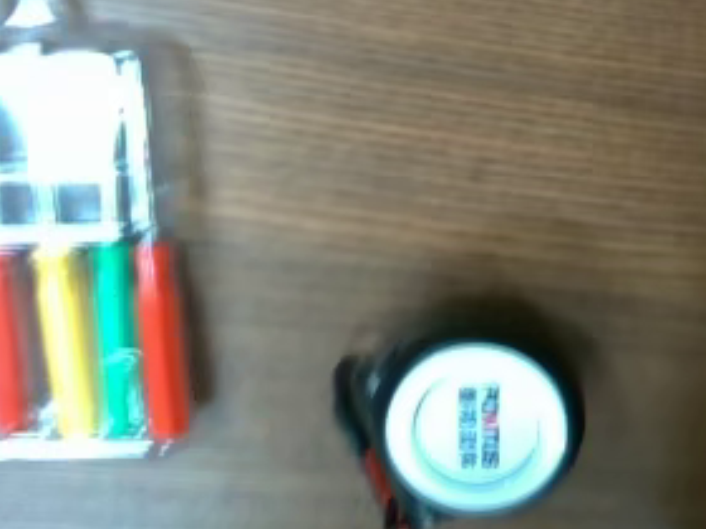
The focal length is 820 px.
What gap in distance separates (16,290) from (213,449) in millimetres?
68

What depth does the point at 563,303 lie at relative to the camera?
22.5cm

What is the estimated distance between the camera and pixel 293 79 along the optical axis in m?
0.22

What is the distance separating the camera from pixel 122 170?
21.9 centimetres

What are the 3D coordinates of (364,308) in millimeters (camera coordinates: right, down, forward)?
(4, 12, 228)

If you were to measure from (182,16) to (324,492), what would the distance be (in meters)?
0.14

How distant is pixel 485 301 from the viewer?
226 millimetres

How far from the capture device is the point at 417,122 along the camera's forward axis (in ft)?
0.71

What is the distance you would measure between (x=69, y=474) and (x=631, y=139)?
0.607 feet

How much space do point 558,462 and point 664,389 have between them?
0.179 feet

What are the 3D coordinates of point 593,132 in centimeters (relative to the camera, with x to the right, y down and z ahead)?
(6.4, -3.5, 21.6)

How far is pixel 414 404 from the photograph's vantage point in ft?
0.64

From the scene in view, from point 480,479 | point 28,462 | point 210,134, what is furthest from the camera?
point 28,462

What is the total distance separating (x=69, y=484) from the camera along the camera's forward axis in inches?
9.57

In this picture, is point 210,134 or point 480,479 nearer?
point 480,479

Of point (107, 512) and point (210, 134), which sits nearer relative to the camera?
point (210, 134)

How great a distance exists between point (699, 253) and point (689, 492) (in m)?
0.07

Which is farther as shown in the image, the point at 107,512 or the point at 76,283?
the point at 107,512

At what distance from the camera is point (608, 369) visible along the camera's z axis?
0.23 meters

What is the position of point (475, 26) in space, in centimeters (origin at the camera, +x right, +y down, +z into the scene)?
(3.2, -6.1, 21.2)

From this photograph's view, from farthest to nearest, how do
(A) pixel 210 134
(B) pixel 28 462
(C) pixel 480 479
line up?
(B) pixel 28 462 → (A) pixel 210 134 → (C) pixel 480 479

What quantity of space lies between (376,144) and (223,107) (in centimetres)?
4.1

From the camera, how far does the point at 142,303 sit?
21.7 cm
